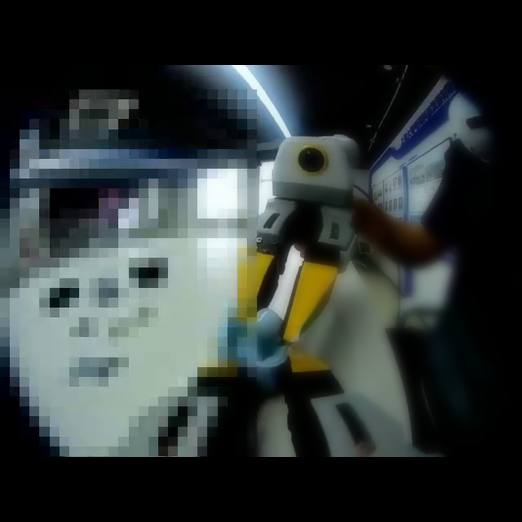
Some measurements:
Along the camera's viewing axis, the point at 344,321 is 6.7 inches out.
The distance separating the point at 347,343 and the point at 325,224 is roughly 4.2 inches.
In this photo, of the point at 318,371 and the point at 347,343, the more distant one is the point at 347,343.
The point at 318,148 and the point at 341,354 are 6.8 inches apart.
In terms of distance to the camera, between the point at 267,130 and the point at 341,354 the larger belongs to the point at 267,130.
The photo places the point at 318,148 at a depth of 4.4 inches.
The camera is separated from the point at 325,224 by 5.0 inches.
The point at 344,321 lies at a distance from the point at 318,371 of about 4.3 inches.
